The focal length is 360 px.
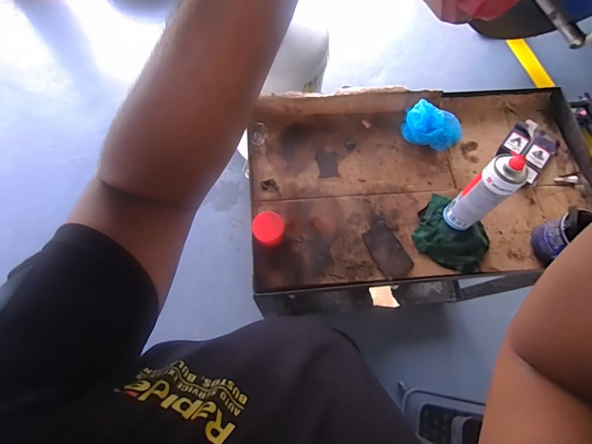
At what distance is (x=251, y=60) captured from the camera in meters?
0.22

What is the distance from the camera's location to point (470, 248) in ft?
2.51

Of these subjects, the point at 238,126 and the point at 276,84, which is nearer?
the point at 238,126

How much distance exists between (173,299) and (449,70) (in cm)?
185.7

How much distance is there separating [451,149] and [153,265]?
77.9cm

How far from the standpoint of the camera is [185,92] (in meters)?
0.22

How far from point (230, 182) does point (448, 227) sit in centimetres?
119.8

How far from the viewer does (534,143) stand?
89.1 cm

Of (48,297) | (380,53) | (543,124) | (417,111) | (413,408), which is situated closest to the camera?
(48,297)

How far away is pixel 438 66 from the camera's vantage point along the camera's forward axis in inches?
76.16

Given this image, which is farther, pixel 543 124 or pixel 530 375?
pixel 543 124

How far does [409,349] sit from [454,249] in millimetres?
837

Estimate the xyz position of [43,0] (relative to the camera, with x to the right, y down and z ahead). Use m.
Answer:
(-1.517, -1.332, 2.063)

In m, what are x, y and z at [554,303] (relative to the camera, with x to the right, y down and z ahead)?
(0.175, 0.054, 0.246)

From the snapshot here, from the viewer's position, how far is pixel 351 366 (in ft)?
1.34

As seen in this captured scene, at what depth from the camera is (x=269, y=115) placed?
86.2cm

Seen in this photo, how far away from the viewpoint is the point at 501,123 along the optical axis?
90.5cm

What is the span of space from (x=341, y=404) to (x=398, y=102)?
0.76 m

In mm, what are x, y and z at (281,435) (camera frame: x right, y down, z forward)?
(-10, 146, 249)

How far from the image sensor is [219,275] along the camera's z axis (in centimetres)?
160.5

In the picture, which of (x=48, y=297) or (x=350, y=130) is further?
(x=350, y=130)

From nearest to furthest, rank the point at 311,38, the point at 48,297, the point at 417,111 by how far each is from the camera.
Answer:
the point at 48,297, the point at 417,111, the point at 311,38

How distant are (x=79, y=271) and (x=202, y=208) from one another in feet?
4.84
